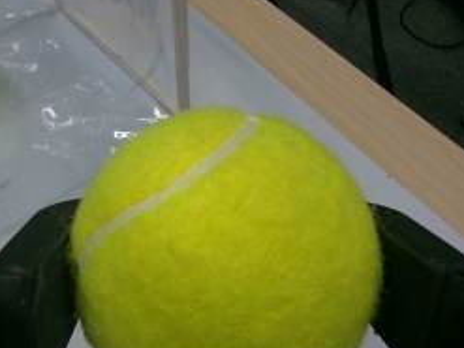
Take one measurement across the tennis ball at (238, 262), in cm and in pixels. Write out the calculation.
Actual span: about 5.8 cm
Endpoints: (78, 285), (378, 242)
Apparent span = sqrt((378 - 78)^2 + (285 - 242)^2) = 303 px
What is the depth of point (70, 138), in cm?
34.7
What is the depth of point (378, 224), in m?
0.088
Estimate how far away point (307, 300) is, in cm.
6.7
